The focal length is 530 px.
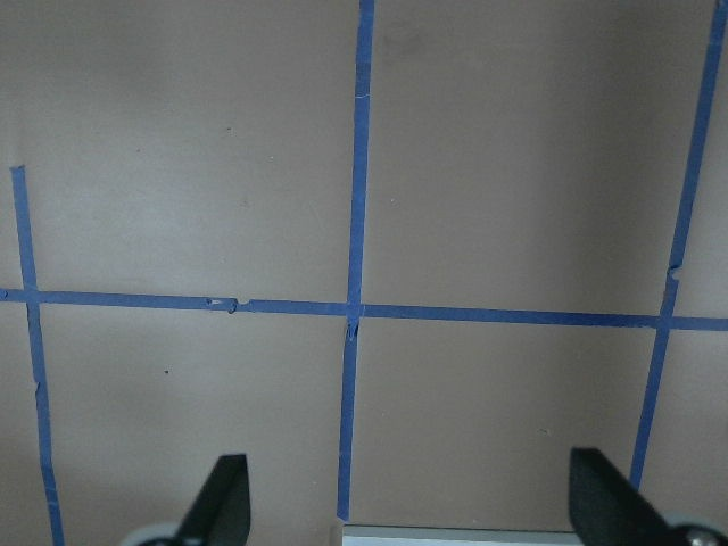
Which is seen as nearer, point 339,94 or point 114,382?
point 339,94

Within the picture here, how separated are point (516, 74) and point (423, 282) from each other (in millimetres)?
160

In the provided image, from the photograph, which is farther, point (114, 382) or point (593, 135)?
point (114, 382)

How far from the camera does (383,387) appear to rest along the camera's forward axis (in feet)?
1.379

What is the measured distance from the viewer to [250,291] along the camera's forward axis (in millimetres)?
402

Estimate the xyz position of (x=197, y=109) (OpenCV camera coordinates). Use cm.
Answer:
(-11.8, -11.6, 37.0)

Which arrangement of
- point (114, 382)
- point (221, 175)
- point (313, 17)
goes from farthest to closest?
1. point (114, 382)
2. point (221, 175)
3. point (313, 17)

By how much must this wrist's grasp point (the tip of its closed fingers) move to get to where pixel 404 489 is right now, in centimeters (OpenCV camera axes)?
(2.0, 12.3, 28.3)

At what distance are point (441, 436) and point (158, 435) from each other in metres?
0.232

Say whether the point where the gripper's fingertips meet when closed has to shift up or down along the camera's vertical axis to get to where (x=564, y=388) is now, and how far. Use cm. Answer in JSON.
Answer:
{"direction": "down", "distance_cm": 3.3}

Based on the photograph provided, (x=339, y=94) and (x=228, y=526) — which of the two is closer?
(x=228, y=526)

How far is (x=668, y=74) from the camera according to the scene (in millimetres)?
360

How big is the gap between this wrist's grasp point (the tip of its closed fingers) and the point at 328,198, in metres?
0.253

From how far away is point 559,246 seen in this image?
39.1cm

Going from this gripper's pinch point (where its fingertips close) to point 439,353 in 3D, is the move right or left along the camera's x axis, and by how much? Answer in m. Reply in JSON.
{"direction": "right", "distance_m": 0.046}

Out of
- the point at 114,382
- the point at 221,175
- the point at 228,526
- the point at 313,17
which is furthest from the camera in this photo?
the point at 114,382

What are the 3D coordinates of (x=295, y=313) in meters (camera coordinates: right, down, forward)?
(-0.054, 0.030, 0.406)

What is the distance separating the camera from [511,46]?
1.171ft

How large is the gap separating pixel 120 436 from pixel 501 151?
37.4cm

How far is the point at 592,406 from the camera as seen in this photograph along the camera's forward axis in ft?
1.388

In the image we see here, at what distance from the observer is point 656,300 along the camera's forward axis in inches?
15.77

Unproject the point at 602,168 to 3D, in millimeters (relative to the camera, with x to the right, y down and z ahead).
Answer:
(169, -75, 376)

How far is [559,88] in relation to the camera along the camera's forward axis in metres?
0.363

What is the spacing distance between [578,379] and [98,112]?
41.0 cm

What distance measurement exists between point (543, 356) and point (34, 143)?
0.409 metres

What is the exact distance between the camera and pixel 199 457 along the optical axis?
0.437m
